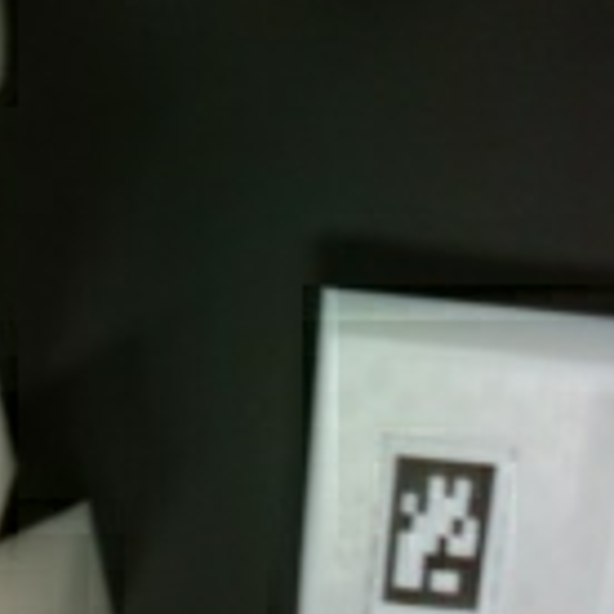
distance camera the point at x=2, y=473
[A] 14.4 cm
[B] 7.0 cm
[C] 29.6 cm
A
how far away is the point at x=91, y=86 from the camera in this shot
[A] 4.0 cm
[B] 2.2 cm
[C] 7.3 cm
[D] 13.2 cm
D
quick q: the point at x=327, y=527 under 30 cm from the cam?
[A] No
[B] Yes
B
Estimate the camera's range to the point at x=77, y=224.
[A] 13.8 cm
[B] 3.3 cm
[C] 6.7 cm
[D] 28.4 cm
A
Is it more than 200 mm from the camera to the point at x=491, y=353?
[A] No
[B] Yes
A
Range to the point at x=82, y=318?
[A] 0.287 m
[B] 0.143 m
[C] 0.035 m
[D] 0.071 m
B
